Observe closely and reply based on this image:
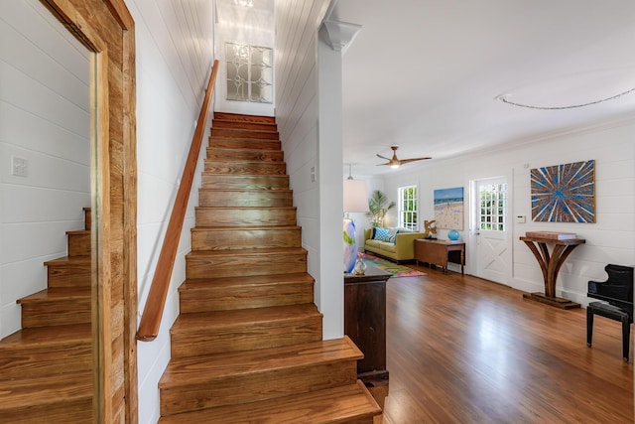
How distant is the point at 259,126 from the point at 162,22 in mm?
2469

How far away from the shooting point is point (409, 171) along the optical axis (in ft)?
25.9

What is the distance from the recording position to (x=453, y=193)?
626cm

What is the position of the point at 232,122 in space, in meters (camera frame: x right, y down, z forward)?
(-1.20, -1.26, 3.90)

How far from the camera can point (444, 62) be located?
2281mm

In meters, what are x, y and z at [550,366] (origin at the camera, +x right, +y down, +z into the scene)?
(2.06, 1.37, 2.44)

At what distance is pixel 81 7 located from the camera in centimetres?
76

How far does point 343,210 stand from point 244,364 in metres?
1.20

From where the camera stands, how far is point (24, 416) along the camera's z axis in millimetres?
630

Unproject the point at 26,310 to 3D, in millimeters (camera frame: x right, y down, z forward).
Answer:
(-680, 229, 644)

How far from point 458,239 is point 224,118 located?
17.5 feet

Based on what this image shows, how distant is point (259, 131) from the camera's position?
378 cm

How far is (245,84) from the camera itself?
5.04 metres

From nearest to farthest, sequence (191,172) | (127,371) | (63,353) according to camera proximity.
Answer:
(63,353)
(127,371)
(191,172)

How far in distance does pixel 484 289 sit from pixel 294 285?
14.0 feet

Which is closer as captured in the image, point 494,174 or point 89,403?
point 89,403

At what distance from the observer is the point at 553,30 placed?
1.83 metres

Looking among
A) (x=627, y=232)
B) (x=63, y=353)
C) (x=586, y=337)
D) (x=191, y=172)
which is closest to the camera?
(x=63, y=353)

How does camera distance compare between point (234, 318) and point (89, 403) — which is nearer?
point (89, 403)

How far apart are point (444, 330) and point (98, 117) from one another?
3.56 meters

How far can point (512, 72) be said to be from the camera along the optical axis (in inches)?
95.3

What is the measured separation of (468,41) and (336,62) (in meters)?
0.99

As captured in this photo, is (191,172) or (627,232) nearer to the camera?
(191,172)
